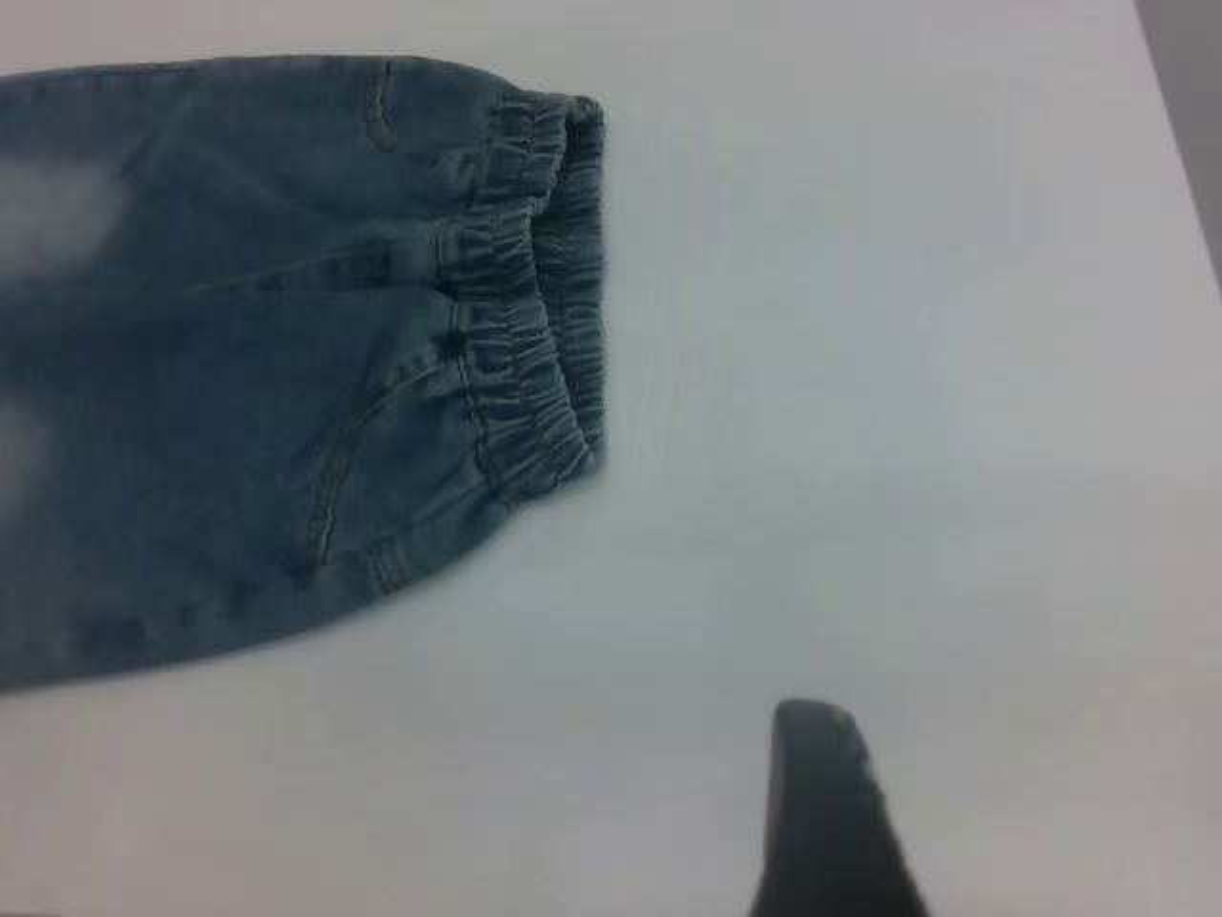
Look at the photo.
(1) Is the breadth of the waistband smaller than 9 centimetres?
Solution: Yep
